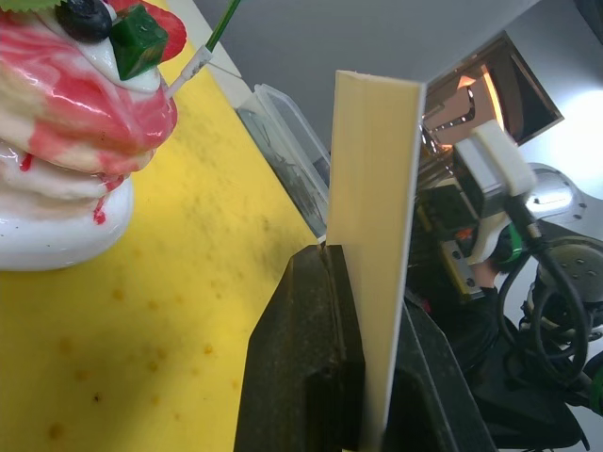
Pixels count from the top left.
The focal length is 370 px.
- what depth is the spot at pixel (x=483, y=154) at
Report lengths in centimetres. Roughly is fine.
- I'd say 19 centimetres.
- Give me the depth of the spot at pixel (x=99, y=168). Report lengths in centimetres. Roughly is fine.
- That's 13 centimetres.
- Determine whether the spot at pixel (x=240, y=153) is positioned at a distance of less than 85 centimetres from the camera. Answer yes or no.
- Yes.
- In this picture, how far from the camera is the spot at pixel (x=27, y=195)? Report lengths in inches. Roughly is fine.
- 5 inches or so.
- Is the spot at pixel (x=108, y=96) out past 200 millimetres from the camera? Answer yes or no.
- No.
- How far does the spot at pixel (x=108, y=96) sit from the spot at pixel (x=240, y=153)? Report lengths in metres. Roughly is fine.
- Just about 0.25 metres.
